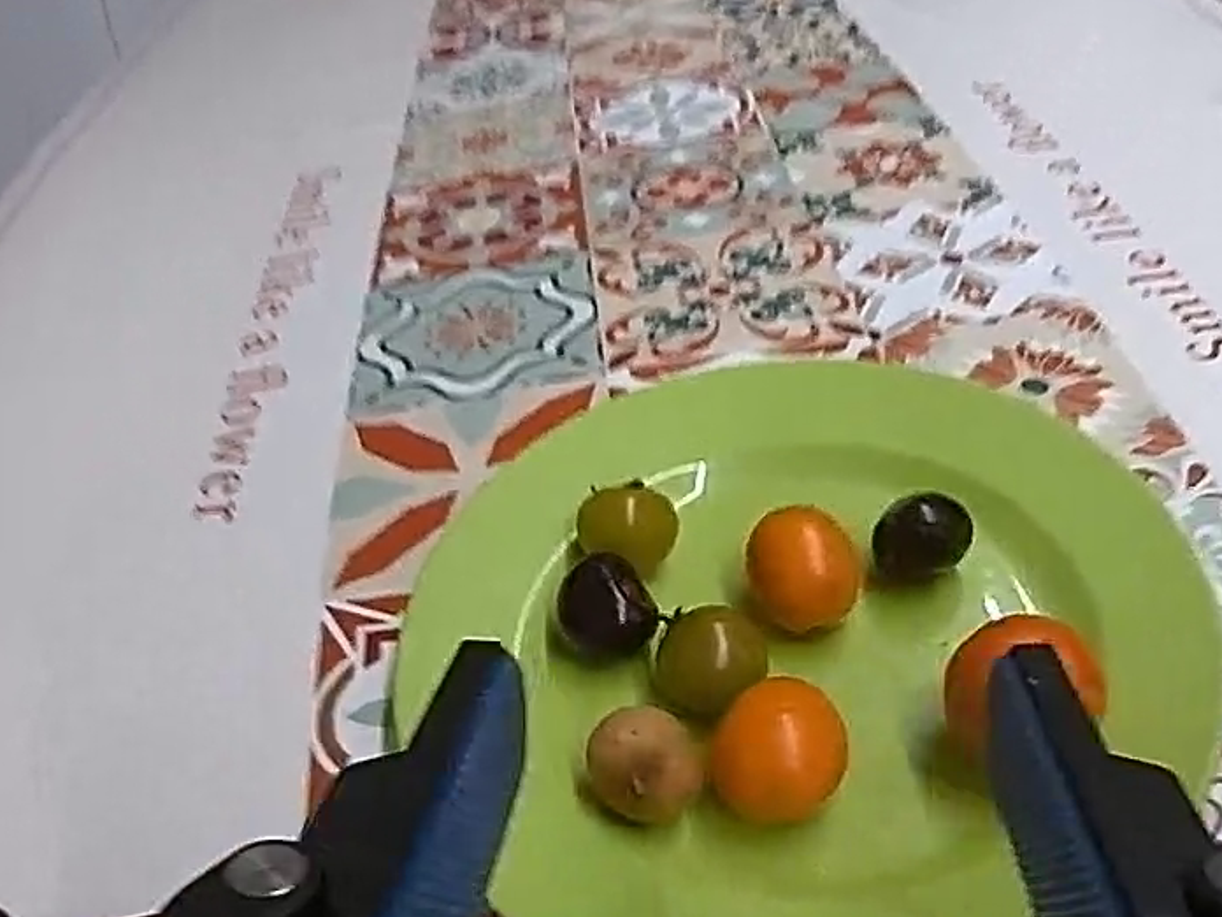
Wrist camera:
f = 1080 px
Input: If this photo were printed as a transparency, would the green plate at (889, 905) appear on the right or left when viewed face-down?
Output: left
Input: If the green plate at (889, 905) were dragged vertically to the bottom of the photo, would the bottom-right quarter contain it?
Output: yes
